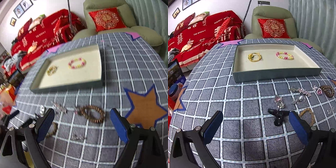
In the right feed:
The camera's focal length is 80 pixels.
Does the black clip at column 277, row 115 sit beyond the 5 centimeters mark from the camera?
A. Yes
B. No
A. Yes
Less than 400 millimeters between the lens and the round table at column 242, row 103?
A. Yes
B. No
A. Yes
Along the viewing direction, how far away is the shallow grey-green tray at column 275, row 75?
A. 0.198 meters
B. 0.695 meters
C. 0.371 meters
A. 0.198 meters
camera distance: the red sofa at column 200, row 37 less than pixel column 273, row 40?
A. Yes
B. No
B. No
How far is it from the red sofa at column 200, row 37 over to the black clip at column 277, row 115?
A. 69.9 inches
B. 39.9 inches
A. 69.9 inches
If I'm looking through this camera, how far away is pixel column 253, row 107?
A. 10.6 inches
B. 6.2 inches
B. 6.2 inches
